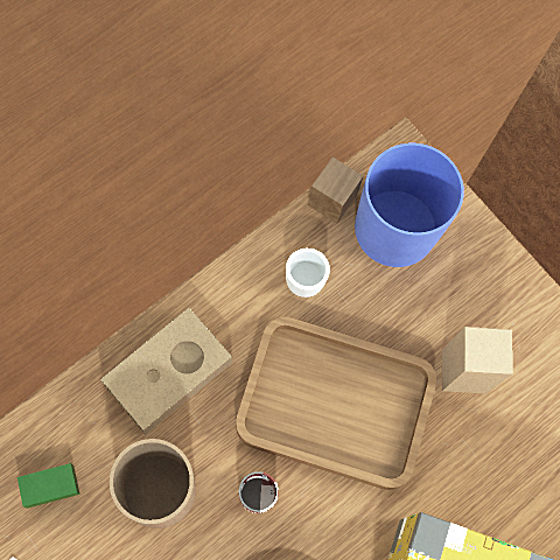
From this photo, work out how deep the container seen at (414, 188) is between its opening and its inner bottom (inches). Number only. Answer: 3.9
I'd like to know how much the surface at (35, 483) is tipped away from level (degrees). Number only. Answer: 0
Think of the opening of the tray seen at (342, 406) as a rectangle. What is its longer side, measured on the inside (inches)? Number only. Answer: 5.6
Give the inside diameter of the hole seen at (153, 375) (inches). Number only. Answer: 0.5
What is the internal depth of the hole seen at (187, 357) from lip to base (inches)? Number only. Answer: 0.4
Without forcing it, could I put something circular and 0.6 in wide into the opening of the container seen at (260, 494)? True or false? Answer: True
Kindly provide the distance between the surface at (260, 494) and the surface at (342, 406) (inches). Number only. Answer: 4.1
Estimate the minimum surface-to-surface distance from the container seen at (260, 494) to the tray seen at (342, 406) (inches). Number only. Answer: 0.8
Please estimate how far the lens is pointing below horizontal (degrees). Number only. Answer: 73
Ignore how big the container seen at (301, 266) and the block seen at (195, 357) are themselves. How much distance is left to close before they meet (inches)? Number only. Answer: 3.3
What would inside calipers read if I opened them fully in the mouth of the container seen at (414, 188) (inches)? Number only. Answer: 3.1
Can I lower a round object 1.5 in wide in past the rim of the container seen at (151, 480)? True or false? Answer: True
